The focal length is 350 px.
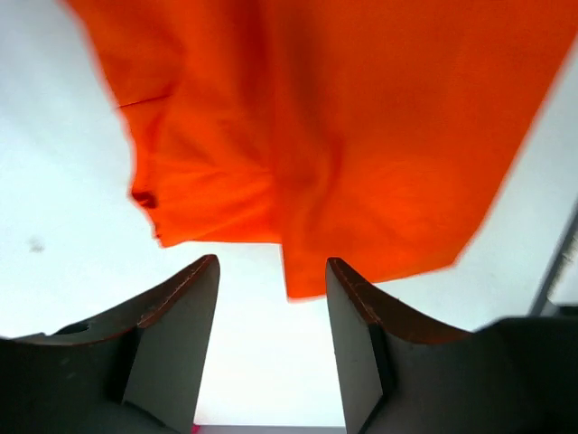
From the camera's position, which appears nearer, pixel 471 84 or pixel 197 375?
pixel 197 375

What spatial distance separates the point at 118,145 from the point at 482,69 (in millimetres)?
226

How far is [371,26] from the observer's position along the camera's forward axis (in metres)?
0.173

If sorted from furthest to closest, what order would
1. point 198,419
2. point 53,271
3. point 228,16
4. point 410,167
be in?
point 198,419, point 53,271, point 410,167, point 228,16

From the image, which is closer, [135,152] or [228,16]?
[228,16]

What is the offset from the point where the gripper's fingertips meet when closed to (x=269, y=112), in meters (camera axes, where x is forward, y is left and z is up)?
(0.053, 0.004, 0.080)

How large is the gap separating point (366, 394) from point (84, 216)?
27.9 centimetres

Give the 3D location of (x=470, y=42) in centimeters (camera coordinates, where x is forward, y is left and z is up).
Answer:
(17.5, -9.3, 9.0)

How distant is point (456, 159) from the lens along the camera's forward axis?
8.73 inches

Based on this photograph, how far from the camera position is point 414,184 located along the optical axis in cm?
23.2

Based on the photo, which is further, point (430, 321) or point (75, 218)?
point (75, 218)

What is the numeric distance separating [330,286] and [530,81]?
0.158m

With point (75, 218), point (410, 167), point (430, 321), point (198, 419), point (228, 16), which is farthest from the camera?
point (198, 419)

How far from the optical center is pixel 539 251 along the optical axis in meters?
0.277

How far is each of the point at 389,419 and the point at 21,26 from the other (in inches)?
9.91

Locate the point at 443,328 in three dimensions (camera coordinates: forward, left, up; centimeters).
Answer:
(7.4, -3.4, -2.2)

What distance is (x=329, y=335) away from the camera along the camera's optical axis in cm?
39.1

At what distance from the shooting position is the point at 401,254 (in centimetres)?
25.9

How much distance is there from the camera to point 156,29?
180 mm

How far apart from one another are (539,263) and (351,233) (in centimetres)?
16.7

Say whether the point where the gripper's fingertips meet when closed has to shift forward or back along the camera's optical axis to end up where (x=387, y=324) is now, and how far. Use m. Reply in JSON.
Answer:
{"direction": "back", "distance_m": 0.072}

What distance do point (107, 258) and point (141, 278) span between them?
3.7cm

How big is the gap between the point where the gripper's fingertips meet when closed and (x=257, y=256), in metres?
0.159

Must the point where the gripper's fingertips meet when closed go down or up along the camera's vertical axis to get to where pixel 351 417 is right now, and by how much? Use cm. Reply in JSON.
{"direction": "down", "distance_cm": 4.1}

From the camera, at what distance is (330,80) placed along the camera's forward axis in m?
0.191

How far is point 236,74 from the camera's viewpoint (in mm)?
190

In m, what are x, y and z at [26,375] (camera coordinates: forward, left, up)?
(0.045, 0.034, -0.020)
